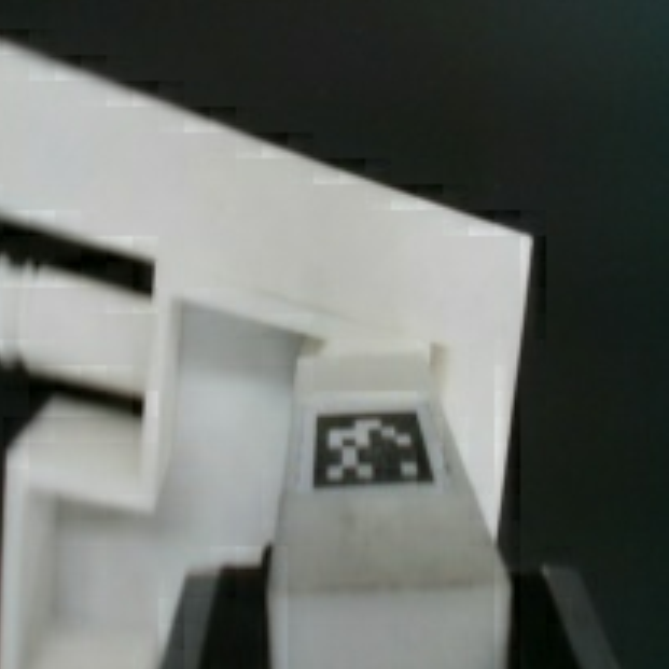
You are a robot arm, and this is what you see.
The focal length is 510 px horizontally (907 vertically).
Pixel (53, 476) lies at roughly 13 centimeters from the camera.
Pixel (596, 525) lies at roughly 18 centimeters from the camera.
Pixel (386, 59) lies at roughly 15 centimeters from the camera.
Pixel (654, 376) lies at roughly 18 centimeters from the camera.
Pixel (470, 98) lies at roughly 16 centimeters from the camera.
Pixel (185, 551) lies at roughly 16 centimeters from the camera.
